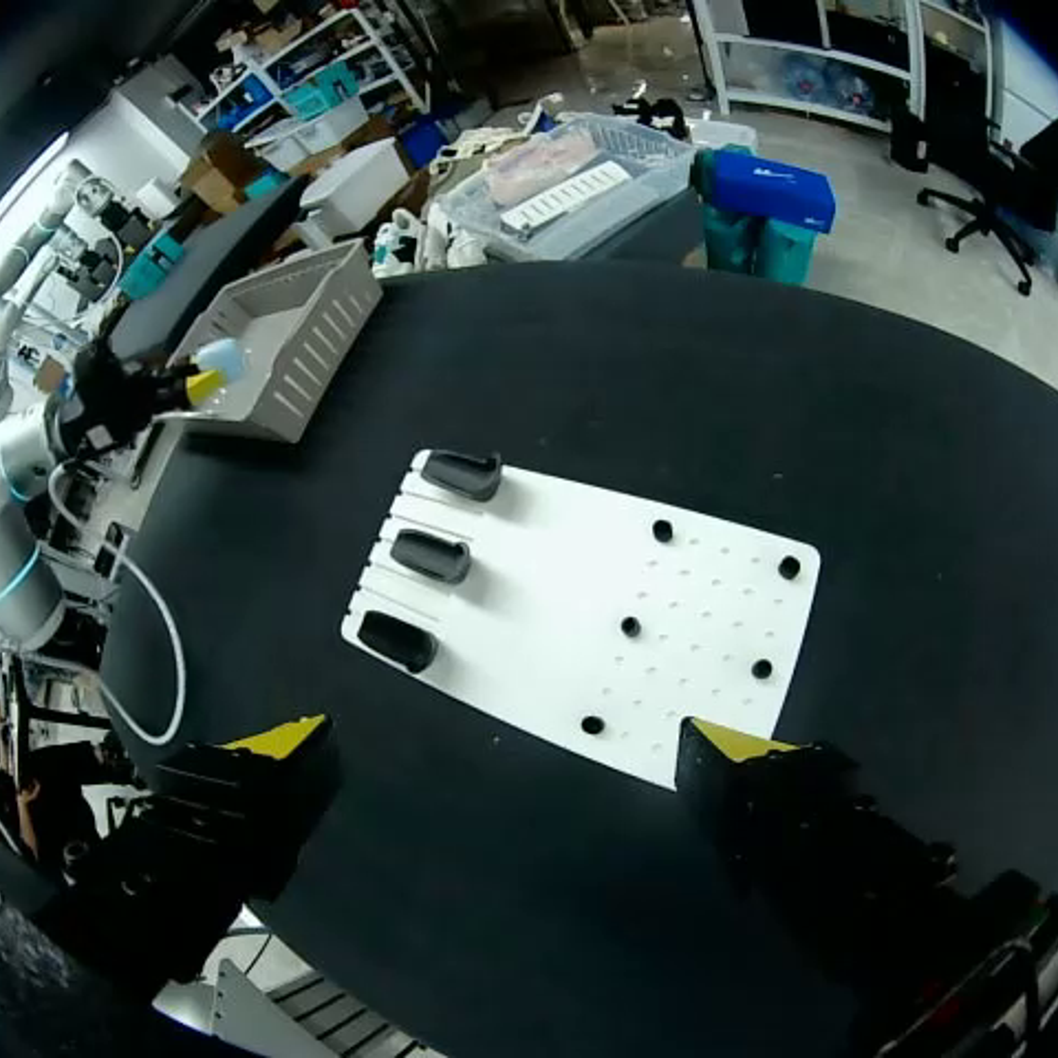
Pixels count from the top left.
the board - width (millimeters) = 159
